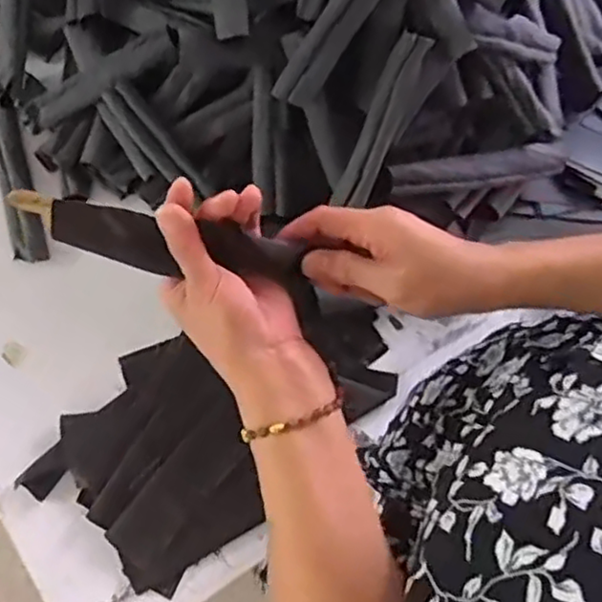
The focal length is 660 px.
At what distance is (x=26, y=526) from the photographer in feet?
2.084

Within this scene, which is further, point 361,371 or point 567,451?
point 361,371

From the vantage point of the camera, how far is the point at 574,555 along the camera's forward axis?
26.6 centimetres

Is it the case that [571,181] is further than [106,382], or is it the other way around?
[571,181]

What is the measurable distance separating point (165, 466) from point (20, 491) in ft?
0.477

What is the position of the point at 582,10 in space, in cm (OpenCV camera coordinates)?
(29.8, -31.5, 75.1)

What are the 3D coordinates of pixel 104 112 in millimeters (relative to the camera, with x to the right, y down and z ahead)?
(-195, -188, 626)

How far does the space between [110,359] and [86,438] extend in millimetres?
81

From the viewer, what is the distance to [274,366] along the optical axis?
1.384ft

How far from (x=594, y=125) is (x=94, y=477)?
0.648 metres

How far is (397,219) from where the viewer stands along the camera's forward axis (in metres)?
0.434

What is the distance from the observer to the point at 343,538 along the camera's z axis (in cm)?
42.0

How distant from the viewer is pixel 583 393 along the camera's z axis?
319mm

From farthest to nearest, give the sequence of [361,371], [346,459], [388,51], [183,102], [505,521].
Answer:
[361,371] > [183,102] > [388,51] > [346,459] > [505,521]

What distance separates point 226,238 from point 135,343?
0.963 feet

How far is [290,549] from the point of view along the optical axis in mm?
412

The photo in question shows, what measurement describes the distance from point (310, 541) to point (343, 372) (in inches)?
11.59

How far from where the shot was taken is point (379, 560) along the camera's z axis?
423 millimetres

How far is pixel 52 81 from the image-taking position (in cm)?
69.6

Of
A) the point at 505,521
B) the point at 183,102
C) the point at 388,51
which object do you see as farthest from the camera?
the point at 183,102

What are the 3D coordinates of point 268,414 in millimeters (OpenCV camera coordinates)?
(-22, 68, 414)

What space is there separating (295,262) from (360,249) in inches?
1.68

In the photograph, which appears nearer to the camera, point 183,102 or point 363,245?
point 363,245
